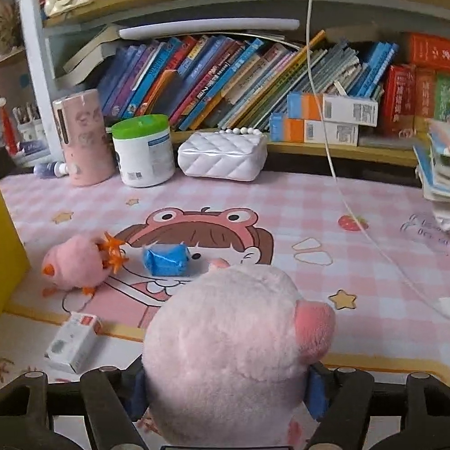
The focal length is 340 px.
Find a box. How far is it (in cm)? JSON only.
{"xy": [75, 339], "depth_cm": 25.6}
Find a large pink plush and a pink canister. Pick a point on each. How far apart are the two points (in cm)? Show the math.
Large pink plush: at (231, 348), depth ≈ 9.8 cm
Pink canister: at (80, 121), depth ≈ 48.0 cm
Offset across the image ≈ 36.3 cm
Depth offset = 48.0 - 9.8 = 38.2 cm
Distance = √(offset across the image² + depth offset²) = √(36.3² + 38.2²) = 52.7 cm
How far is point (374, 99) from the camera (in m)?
0.475
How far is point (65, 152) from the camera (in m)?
0.515
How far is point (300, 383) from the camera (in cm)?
10.4
